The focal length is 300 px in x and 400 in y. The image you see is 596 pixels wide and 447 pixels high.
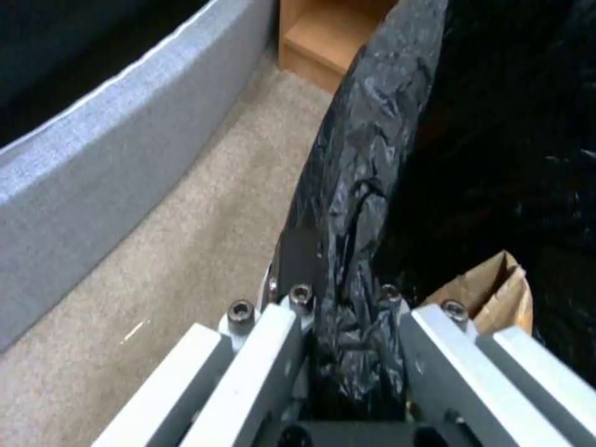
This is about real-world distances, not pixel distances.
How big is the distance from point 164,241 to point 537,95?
497 mm

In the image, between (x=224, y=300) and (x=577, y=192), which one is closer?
(x=577, y=192)

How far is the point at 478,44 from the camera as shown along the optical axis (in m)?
0.17

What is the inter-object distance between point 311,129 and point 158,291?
38.7 cm

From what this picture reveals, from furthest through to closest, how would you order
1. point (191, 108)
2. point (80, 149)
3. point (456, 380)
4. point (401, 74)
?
point (191, 108) > point (80, 149) > point (401, 74) > point (456, 380)

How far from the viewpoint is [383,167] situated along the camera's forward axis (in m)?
0.11

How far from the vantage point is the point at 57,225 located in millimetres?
382

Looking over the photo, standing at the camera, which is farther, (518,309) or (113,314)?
(113,314)

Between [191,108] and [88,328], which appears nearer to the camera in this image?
[88,328]

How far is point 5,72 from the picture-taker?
30.9 centimetres

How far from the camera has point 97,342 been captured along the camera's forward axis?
424 millimetres

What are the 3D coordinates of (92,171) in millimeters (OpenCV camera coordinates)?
(-268, -49, 390)

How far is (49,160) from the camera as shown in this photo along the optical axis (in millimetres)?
345

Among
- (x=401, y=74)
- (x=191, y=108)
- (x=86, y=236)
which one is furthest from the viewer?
(x=191, y=108)

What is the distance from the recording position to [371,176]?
0.11 metres

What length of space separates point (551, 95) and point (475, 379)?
179 millimetres

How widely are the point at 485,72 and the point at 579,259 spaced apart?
0.12 m

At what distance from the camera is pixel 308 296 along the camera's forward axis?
95 millimetres

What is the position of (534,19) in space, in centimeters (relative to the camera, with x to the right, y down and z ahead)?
(12.6, -8.1, 16.0)

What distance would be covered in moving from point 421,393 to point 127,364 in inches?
17.42

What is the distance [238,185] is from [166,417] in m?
0.52

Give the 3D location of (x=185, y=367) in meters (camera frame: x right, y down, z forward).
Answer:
(-0.027, 0.026, 0.072)

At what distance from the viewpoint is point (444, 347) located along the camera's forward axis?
7.5 centimetres
